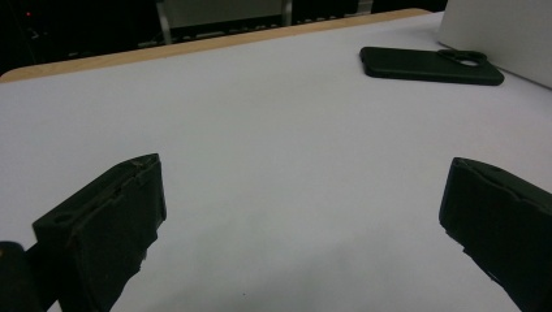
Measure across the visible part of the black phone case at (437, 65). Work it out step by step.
Physical size ~ 16.4 cm
Endpoints: (363, 60), (496, 69)
Size in the image = sqrt((496 - 363)**2 + (69 - 60)**2) = 133 px
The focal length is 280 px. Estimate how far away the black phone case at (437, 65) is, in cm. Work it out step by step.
Distance = focal length * physical size / size in the image = 280 * 16.4 / 133 = 34.5 cm
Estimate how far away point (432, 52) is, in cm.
38.2
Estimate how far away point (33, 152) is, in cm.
22.7
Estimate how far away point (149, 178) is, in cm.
7.9
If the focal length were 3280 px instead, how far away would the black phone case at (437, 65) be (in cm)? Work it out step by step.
Distance = focal length * physical size / size in the image = 3280 * 16.4 / 133 = 404.5 cm
